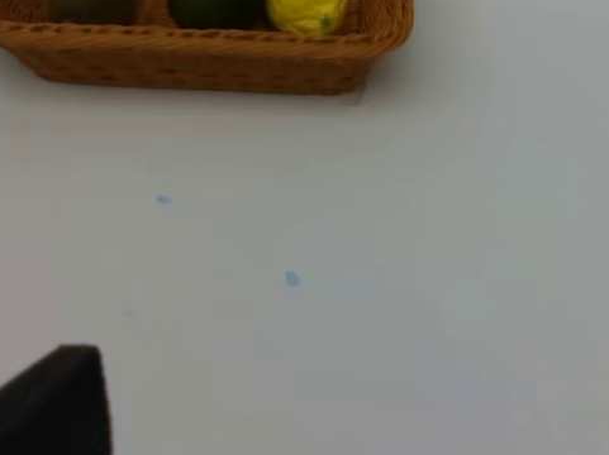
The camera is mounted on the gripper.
How distant is the orange basket near 212,65 from the gripper fingertips, in mm? Format: JSON
Answer:
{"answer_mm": 433}
